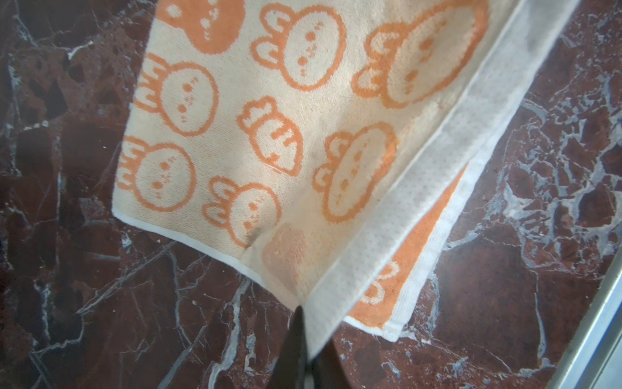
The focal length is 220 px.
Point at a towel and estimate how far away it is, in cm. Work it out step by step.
Pixel: (314, 115)
Edges: (152, 23), (470, 192)
Apparent size = √((470 - 152)² + (192 - 23)²) = 360 px
Physical size ≈ 24.8 cm
Depth = focal length × physical size / apparent size = 220 × 24.8 / 360 = 15.2 cm
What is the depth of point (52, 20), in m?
0.182
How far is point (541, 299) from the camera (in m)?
0.149
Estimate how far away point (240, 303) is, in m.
0.183
